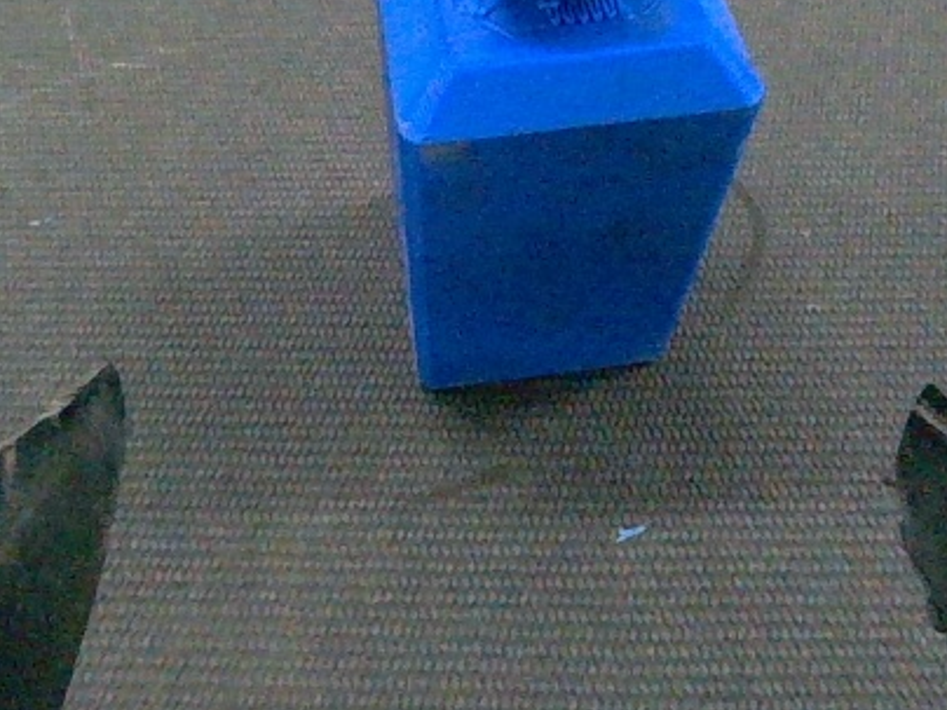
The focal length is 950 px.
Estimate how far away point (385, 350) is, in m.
0.183
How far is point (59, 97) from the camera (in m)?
0.226
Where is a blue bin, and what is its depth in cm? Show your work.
Location: (577, 87)
Edges: (391, 117), (757, 78)
Span in pixels = √((757 − 391)² + (117 − 78)²) = 368 px
True span ≈ 4.7 cm
Distance from the camera = focal length × true span / span in pixels = 950 × 4.7 / 368 = 12.1 cm
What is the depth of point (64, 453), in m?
0.093
